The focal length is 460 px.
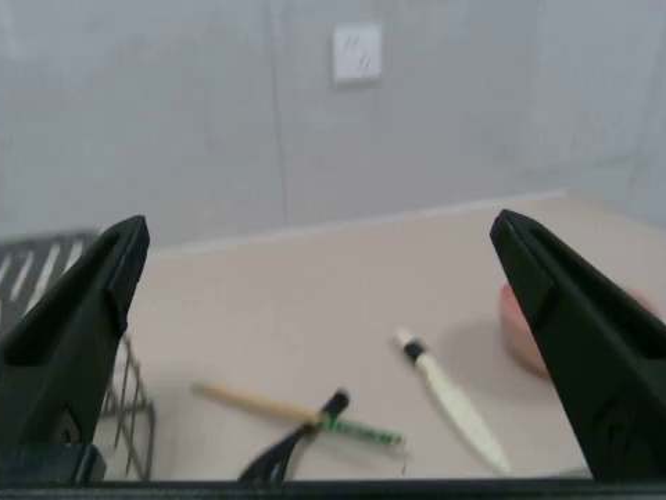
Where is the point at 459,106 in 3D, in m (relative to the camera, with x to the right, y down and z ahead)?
(0.238, -0.274, 0.895)

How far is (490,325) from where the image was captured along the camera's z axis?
0.571m

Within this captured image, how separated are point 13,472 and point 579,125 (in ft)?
3.675

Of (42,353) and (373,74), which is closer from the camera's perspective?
(42,353)

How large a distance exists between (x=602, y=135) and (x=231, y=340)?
35.75 inches

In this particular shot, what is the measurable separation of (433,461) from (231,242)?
0.548 meters

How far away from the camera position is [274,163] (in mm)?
835

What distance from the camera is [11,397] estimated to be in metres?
0.066

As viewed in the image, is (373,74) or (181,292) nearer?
(181,292)

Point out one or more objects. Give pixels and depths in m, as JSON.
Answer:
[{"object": "chopsticks", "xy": [296, 414], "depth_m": 0.418}]

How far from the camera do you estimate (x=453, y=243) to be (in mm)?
794

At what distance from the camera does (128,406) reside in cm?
44.1

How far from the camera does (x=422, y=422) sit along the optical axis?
43.0 centimetres

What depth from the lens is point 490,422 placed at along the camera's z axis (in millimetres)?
430

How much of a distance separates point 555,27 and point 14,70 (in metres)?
0.942

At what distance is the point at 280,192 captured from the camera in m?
0.861

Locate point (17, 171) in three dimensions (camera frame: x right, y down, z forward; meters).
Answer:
(-0.530, -0.132, 0.718)
